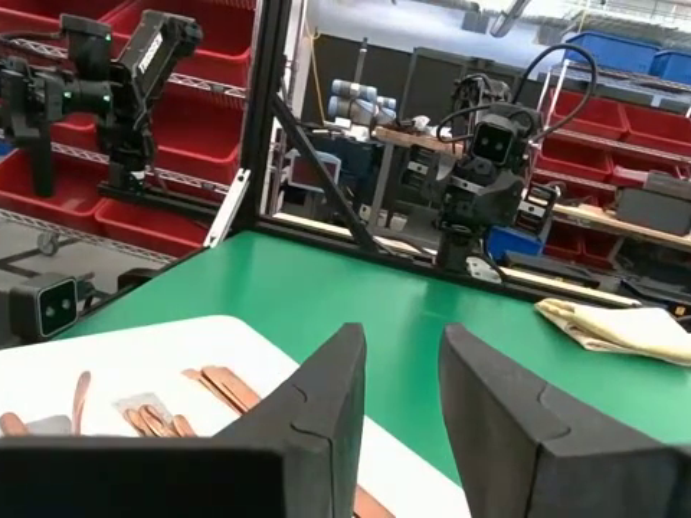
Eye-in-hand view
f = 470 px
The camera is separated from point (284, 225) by 83 centimetres.
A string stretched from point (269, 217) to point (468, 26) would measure 436 centimetres.
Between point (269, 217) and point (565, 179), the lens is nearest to point (269, 217).
